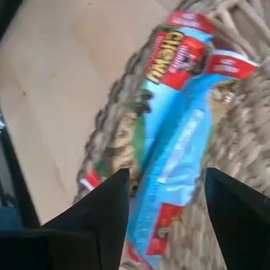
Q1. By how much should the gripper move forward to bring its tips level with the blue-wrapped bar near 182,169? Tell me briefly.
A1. 2.4 cm more.

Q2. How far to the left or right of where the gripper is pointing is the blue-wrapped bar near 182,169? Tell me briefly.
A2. Roughly 0.9 cm to the right.

